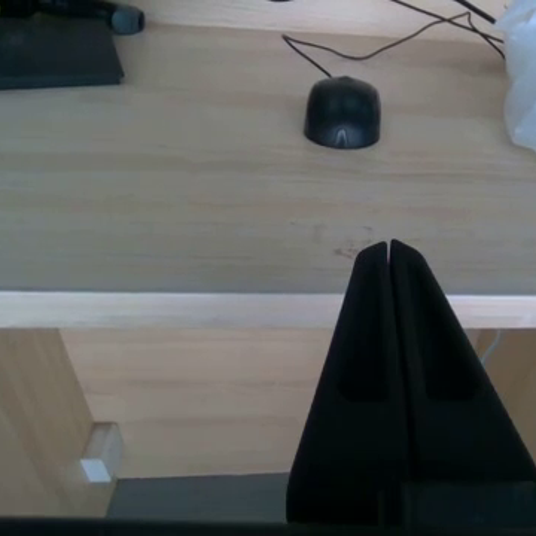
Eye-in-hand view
Question: What's the actual width across the black mouse at pixel (343, 118) in m? A rough figure will do. Reply in plain English.
Answer: Around 0.05 m, I'd say.

Question: the depth at the black mouse at pixel (343, 118) in m? A rough figure will do. Reply in plain English.
Answer: It's 0.33 m away.

